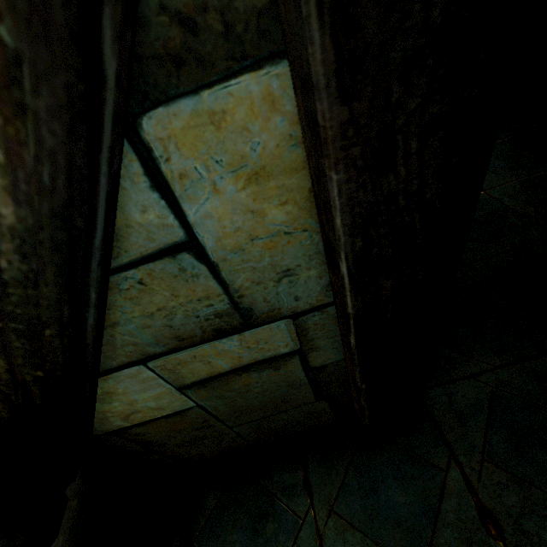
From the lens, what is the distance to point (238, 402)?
1326 mm

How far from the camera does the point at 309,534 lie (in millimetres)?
1519

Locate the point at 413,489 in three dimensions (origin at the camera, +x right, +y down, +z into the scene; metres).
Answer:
(0.78, 1.21, 1.53)

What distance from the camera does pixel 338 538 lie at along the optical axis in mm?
1478

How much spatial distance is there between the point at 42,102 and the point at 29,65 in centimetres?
5

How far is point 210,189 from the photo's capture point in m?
0.59

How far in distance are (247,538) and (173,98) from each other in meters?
2.14

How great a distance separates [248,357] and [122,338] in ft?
1.48

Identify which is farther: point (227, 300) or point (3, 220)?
point (227, 300)

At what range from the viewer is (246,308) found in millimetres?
877

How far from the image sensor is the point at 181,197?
592mm

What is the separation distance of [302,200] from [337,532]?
5.98 ft

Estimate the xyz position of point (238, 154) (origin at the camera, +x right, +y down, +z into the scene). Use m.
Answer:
(-0.07, -0.24, 0.55)

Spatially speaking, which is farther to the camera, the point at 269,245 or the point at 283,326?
the point at 283,326

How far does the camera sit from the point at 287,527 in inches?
61.5

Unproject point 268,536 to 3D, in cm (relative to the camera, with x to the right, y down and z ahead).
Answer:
(-3, 150, 156)

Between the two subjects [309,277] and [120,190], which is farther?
[309,277]

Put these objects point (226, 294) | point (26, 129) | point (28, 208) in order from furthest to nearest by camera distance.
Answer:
point (226, 294) > point (28, 208) > point (26, 129)

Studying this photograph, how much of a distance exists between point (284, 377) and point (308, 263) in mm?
672

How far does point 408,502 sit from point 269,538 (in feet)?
2.63

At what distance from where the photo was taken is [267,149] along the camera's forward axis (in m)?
0.56

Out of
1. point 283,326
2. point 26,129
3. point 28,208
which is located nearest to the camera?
point 26,129

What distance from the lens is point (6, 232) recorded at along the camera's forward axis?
1.79 ft
